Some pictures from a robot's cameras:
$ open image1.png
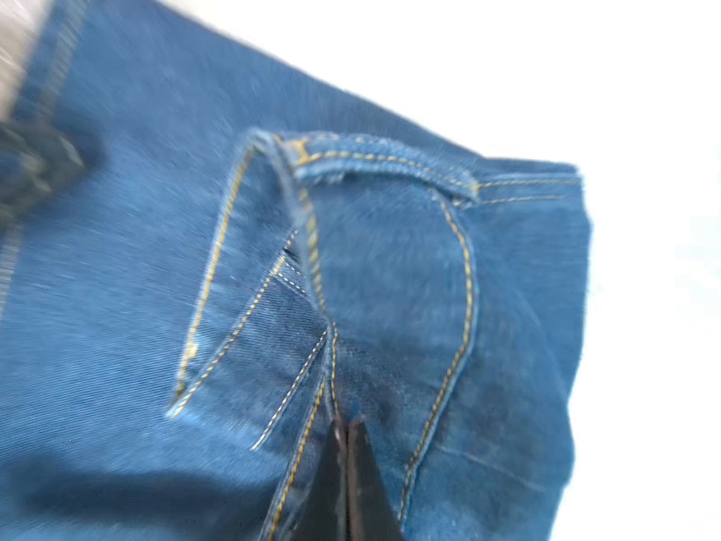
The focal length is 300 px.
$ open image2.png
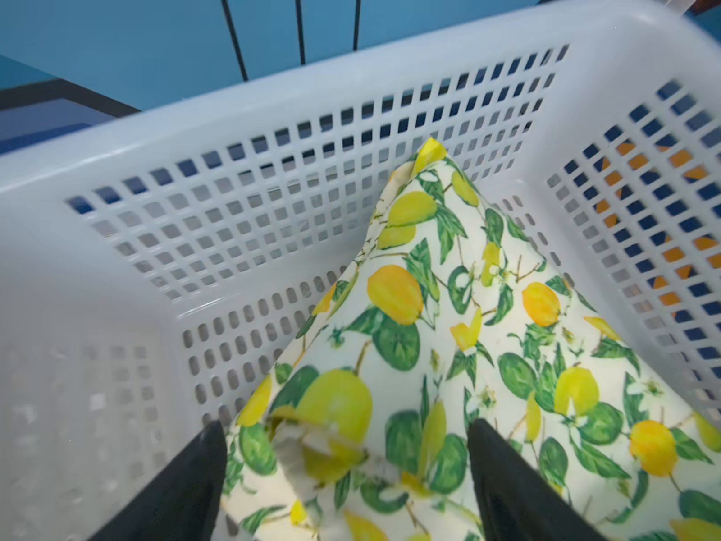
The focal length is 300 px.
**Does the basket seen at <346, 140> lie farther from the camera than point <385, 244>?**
Yep

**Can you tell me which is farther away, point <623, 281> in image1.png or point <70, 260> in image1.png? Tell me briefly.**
Point <623, 281> in image1.png is the farther one.

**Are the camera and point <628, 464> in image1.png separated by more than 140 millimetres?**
Yep

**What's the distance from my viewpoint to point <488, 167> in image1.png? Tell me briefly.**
176 millimetres from the camera.

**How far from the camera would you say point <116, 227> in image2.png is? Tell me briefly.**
Approximately 127 millimetres.

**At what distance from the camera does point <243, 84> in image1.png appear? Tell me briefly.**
The depth is 155 millimetres.

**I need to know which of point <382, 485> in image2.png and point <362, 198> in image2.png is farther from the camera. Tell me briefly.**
Looks like point <362, 198> in image2.png.

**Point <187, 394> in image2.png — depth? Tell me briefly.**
About 169 millimetres.

